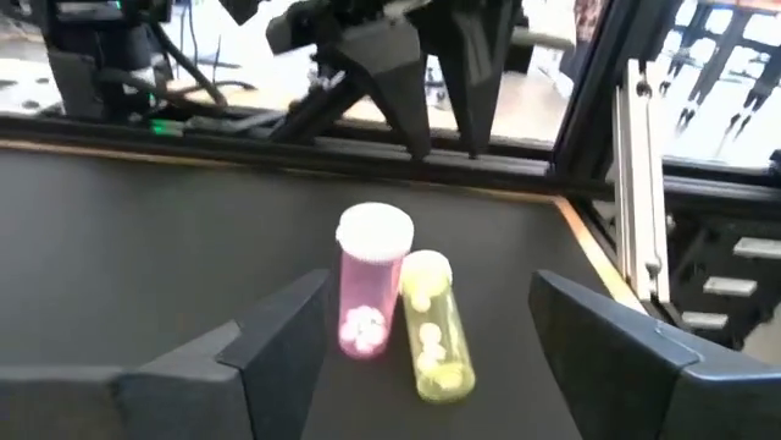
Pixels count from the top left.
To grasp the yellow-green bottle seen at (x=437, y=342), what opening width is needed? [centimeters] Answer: 2.2cm
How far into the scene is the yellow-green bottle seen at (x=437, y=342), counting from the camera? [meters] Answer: 0.161m
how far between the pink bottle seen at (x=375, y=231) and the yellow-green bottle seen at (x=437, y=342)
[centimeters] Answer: 5.5cm
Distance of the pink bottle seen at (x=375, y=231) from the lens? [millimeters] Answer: 143mm
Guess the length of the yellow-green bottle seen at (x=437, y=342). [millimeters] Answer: 70mm
